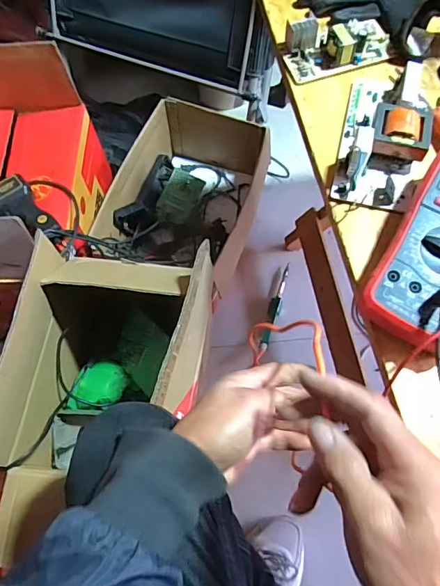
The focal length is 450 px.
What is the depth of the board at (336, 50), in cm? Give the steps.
Edge pixels: (284, 63), (388, 35)
Actual size ≈ 12.2 cm
Apparent size = √((388 − 284)² + (63 − 35)²) = 108 px
Distance = focal length × actual size / apparent size = 450 × 12.2 / 108 = 50.8 cm
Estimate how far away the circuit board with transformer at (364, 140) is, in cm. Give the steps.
Edge pixels: (410, 61), (380, 208)
Actual size ≈ 15.1 cm
Apparent size = √((410 − 380)² + (208 − 61)²) = 150 px
Distance = focal length × actual size / apparent size = 450 × 15.1 / 150 = 45.3 cm
